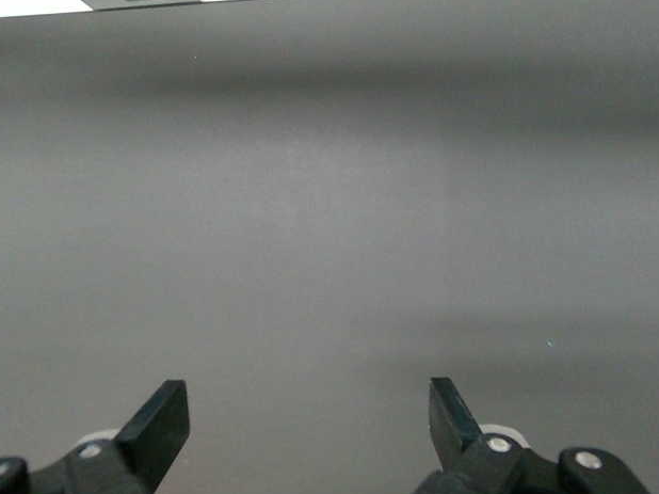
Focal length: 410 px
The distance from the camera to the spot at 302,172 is 23 in.
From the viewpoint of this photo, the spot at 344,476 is 23 in away.
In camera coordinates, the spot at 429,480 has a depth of 3 in.
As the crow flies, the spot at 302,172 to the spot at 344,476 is 17 in.
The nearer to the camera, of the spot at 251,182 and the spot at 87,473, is the spot at 87,473.
